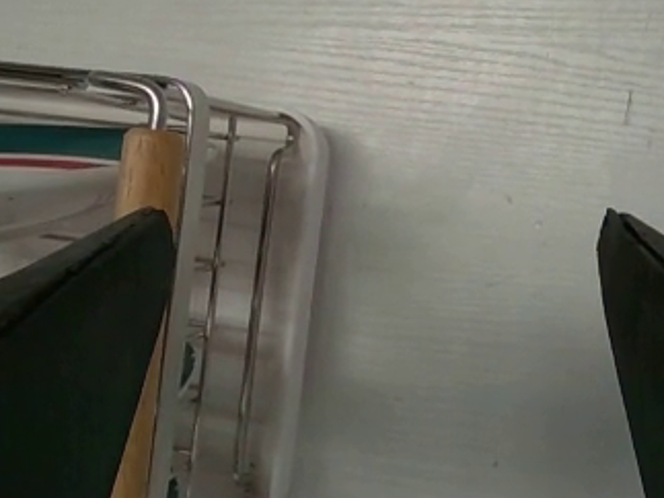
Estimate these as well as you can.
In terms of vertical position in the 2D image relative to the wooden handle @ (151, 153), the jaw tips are further down.
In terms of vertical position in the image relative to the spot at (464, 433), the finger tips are further up.
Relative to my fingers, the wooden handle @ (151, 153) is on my left.
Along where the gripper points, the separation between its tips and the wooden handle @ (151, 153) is 3.7 cm.
